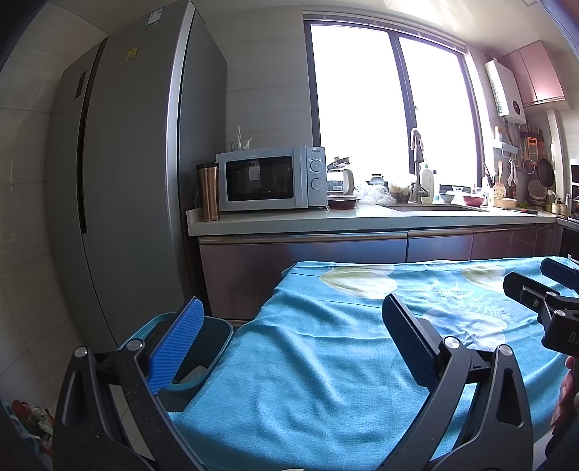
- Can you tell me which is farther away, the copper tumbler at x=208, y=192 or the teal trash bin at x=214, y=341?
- That would be the copper tumbler.
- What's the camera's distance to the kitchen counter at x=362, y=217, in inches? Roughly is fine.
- It's roughly 27 in from the lens.
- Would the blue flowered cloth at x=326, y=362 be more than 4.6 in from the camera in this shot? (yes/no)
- yes
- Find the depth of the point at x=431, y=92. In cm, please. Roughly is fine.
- It's 116 cm away.
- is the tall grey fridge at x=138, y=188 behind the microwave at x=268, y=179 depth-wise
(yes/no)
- no
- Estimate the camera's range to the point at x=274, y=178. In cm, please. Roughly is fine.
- Depth: 84 cm.
